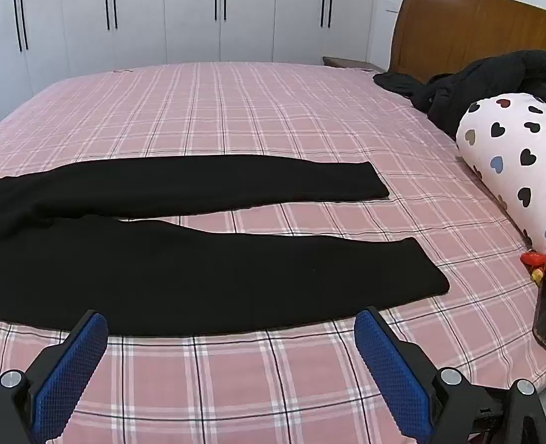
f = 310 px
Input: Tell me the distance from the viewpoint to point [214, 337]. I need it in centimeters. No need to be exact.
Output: Somewhere near 31 cm.
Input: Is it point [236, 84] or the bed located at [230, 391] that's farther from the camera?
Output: It would be point [236, 84].
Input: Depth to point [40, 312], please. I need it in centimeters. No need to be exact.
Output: It's 26 cm away.
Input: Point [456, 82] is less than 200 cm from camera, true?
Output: Yes
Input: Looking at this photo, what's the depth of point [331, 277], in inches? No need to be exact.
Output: Roughly 16 in from the viewpoint.
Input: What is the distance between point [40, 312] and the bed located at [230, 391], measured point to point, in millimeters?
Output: 230 mm
